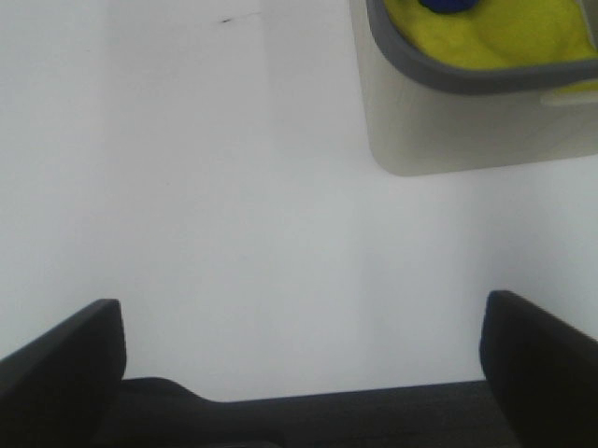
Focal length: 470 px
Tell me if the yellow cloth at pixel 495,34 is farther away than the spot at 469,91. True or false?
True.
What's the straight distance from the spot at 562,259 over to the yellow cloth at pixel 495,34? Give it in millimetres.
Just about 191 millimetres.
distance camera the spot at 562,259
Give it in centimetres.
38.6 centimetres or so.
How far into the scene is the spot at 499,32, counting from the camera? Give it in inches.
Estimated at 15.0 inches.
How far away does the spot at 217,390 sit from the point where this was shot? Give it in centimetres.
Roughly 38.4 centimetres from the viewpoint.
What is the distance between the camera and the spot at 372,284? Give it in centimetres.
39.4 centimetres or so.
